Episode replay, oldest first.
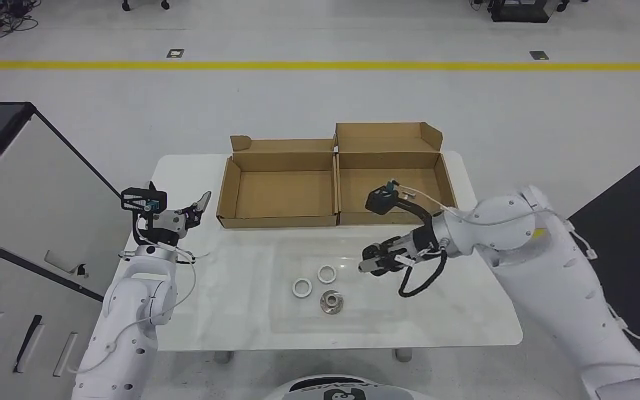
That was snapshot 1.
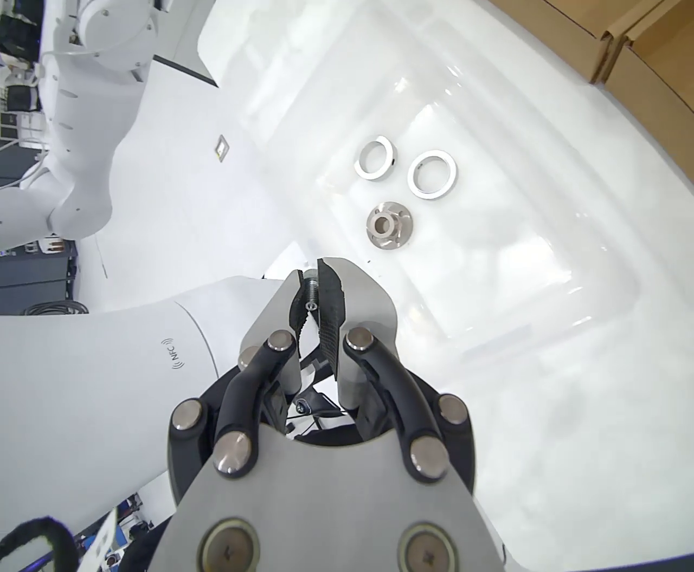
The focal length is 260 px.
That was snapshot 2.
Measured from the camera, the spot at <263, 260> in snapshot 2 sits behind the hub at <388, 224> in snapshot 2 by 117.5 centimeters.
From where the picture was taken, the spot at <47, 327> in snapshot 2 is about 25.2 centimeters away.
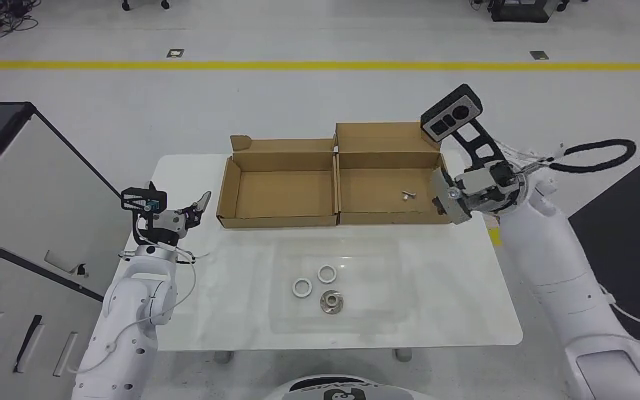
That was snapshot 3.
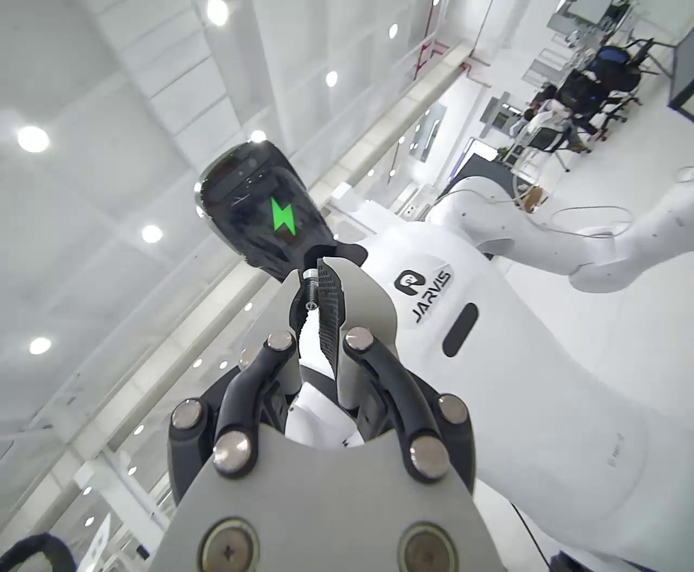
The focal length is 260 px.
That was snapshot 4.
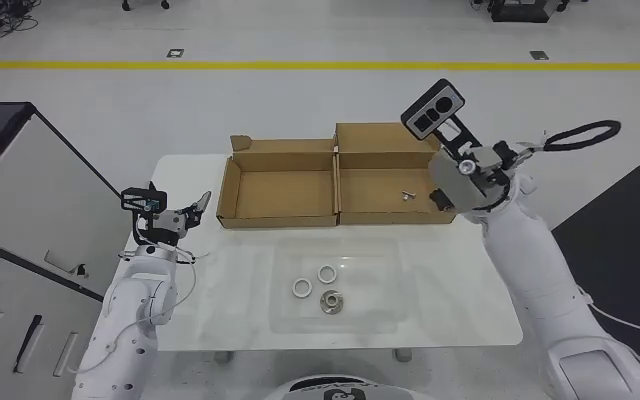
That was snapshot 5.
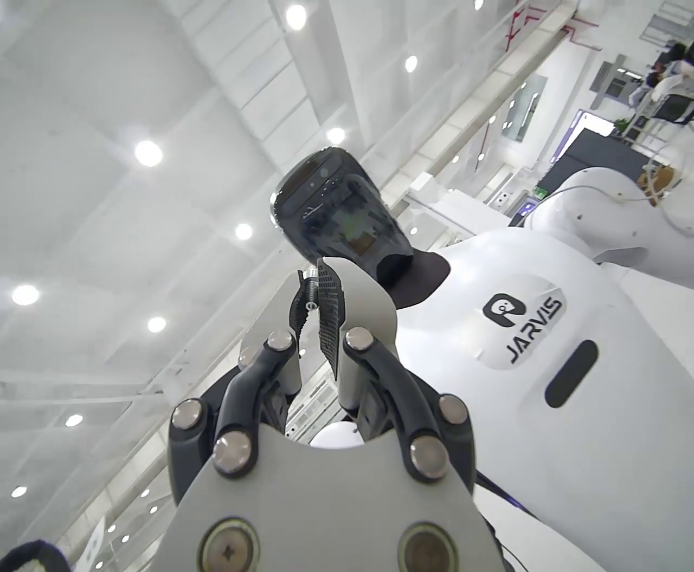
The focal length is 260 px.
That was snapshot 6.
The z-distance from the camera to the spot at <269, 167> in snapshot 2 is 42.3 centimeters.
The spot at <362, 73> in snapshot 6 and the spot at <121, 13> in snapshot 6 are 283.6 centimeters apart.
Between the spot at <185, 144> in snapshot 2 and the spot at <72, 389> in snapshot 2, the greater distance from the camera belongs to the spot at <185, 144> in snapshot 2.
